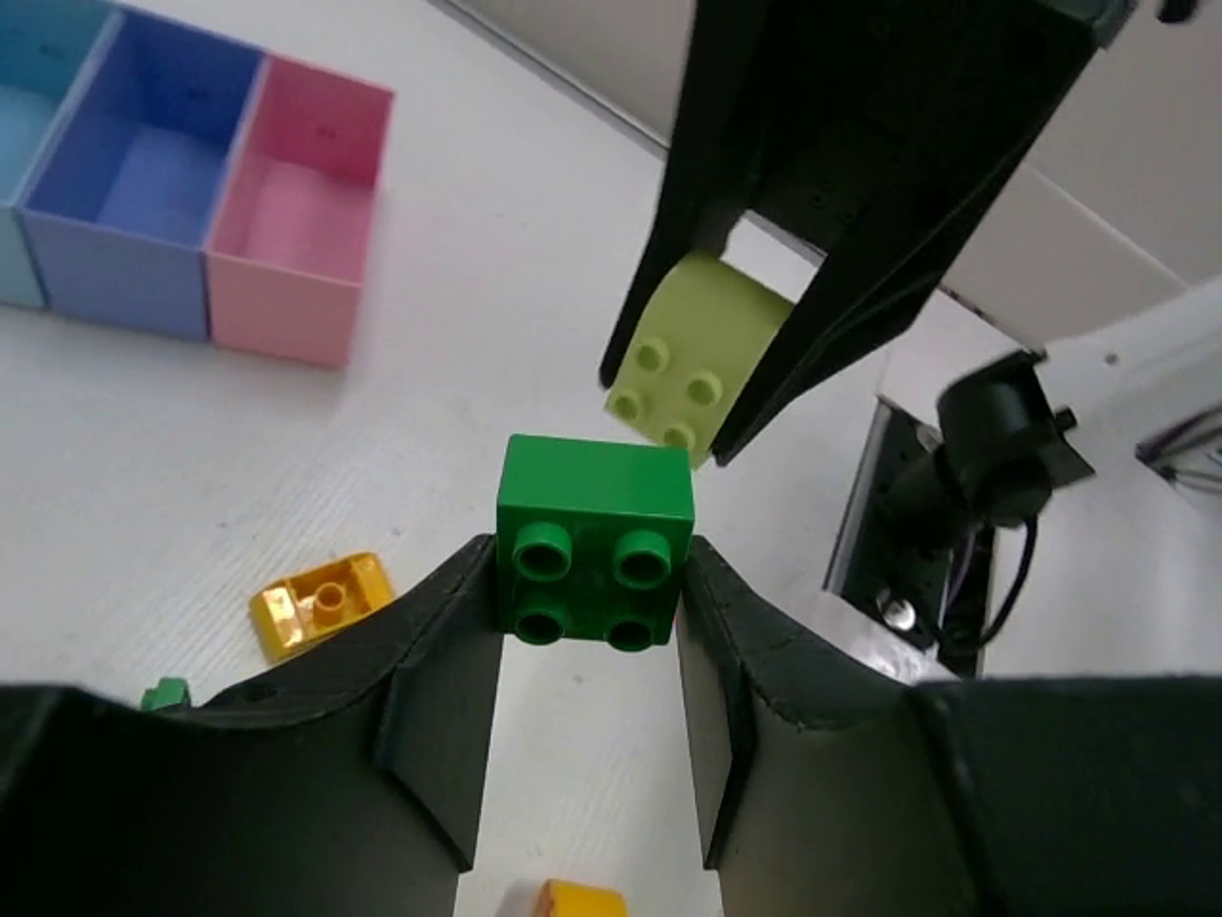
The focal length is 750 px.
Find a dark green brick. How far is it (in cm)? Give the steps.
Pixel: (596, 516)
Opposite edges: (498, 536), (687, 552)
Apparent size = √((687 − 498)² + (552 − 536)²) = 190 px
Real size ≈ 3.1 cm
Depth = focal length × real size / apparent size = 750 × 3.1 / 190 = 12.2 cm
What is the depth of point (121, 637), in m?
0.322
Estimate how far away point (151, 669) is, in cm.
32.0
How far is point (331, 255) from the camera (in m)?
0.467
